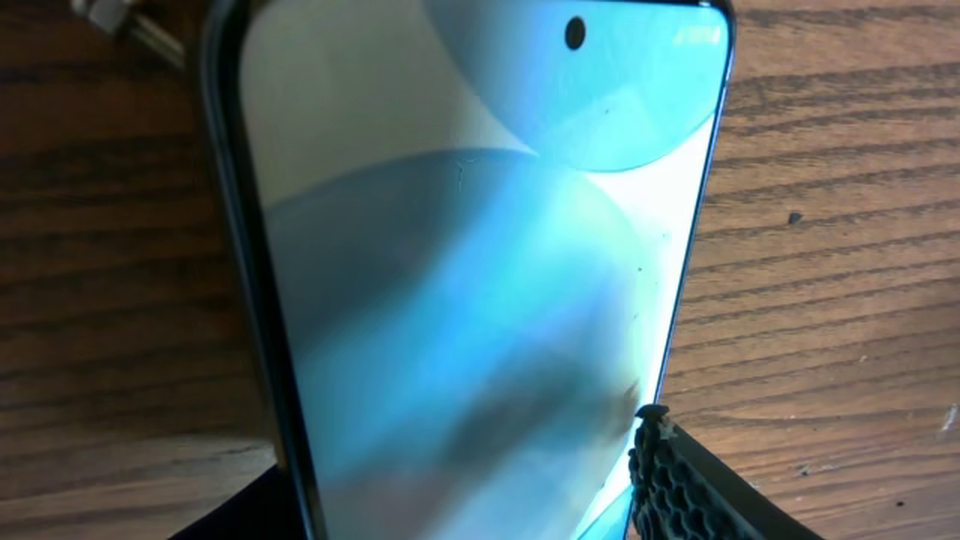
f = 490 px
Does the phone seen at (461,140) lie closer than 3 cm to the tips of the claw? no
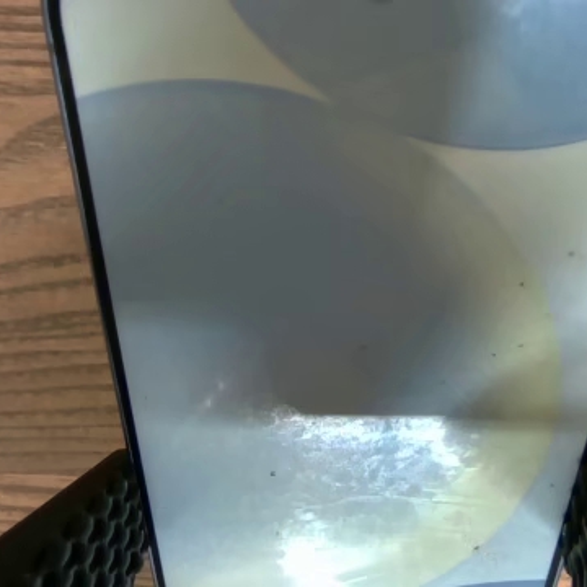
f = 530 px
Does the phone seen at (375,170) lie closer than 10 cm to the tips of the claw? yes
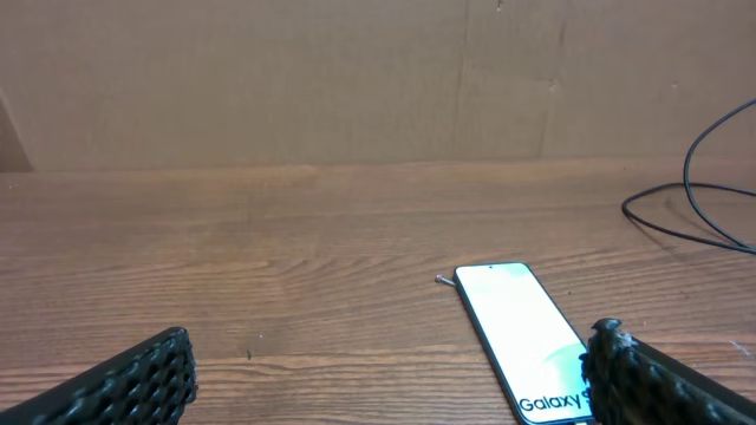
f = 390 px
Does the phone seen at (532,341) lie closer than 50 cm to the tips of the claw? yes
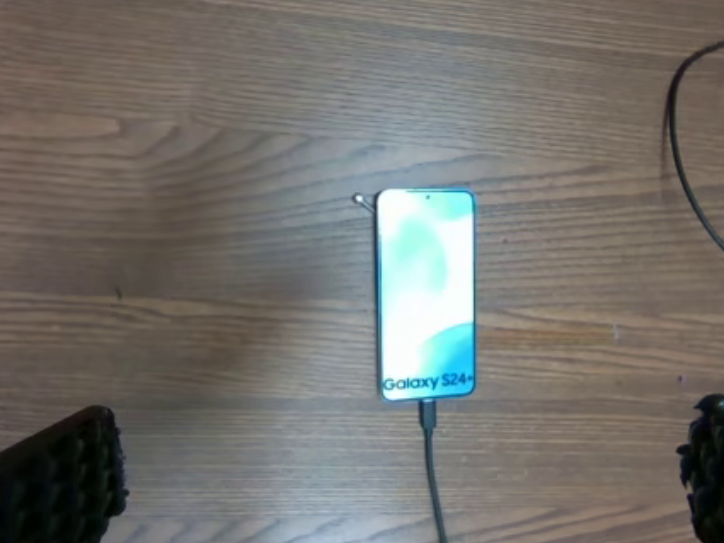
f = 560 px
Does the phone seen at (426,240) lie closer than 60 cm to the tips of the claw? yes
